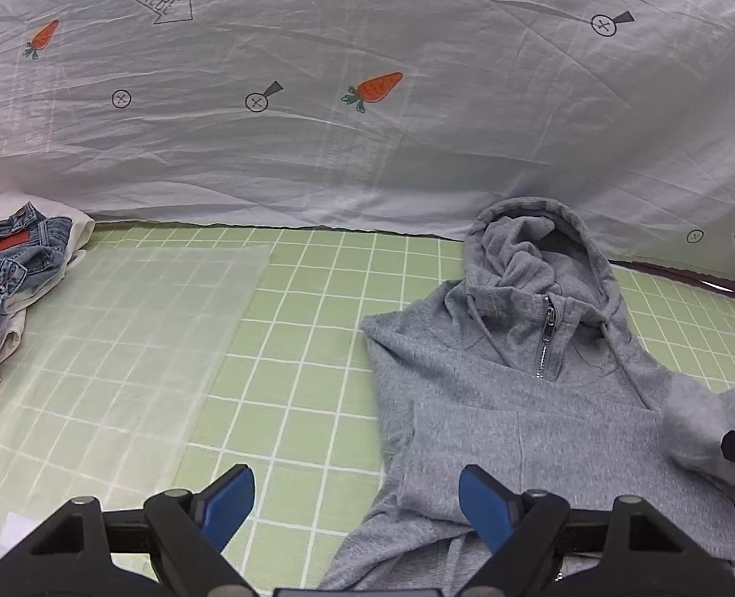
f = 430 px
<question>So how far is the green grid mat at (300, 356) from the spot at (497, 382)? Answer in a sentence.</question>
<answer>A string stretched from the green grid mat at (300, 356) to the spot at (497, 382) would measure 165mm.</answer>
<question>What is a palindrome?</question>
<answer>It is a word or phrase that reads the same forwards and backwards.</answer>
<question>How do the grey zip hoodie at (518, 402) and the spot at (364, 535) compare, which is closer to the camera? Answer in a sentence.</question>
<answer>Of the grey zip hoodie at (518, 402) and the spot at (364, 535), the one in front from the camera's view is the spot at (364, 535).</answer>
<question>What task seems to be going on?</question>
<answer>The robot seems to be handling or folding a piece of clothing.</answer>
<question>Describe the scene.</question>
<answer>A grey hoodie with a short front zipper lies on a green surface with white grid lines. Some blue denim and pale cloth sit at the left edge, and a white sheet printed with carrots hangs behind. Black gripper parts with blue pads show at the bottom.</answer>
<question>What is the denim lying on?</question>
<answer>A pale, whitish cloth or garment.</answer>
